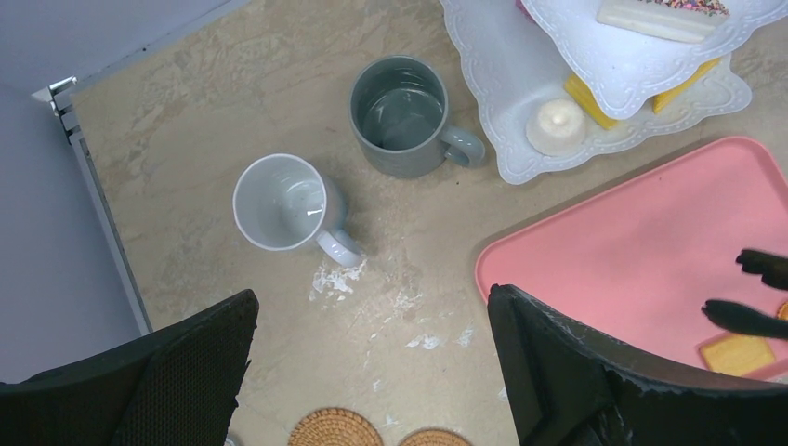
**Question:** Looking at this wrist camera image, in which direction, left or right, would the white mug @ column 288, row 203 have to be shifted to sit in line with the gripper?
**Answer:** right

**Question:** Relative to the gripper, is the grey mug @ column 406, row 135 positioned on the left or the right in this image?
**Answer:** right

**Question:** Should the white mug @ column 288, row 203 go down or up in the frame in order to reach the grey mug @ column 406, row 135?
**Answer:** up

